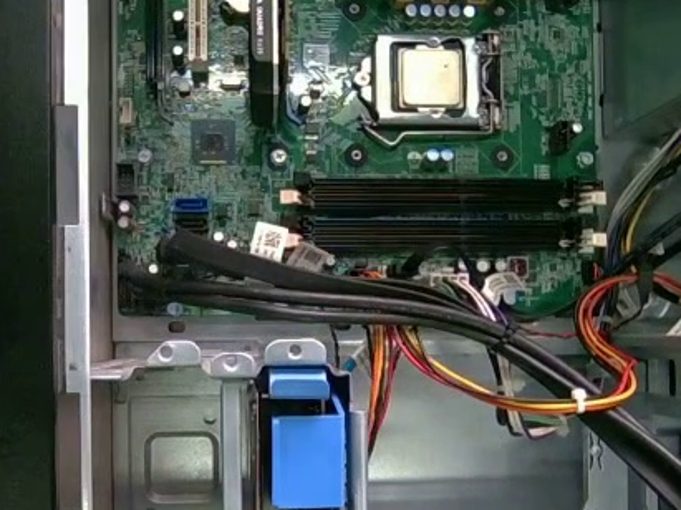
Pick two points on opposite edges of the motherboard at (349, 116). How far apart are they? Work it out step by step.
Actual size ≈ 24.2 cm
Opposite edges: (116, 116), (594, 116)
Apparent size = 594 − 116 = 478 px
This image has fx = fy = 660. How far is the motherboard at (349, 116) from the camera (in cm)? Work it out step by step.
Depth = focal length × actual size ÷ apparent size = 660 × 24.2 ÷ 478 = 33.4 cm
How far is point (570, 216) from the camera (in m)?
0.326
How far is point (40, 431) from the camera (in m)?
0.164
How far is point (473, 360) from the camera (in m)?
0.345
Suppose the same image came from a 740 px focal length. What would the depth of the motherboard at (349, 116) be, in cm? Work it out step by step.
Depth = focal length × actual size ÷ apparent size = 740 × 24.2 ÷ 478 = 37.5 cm
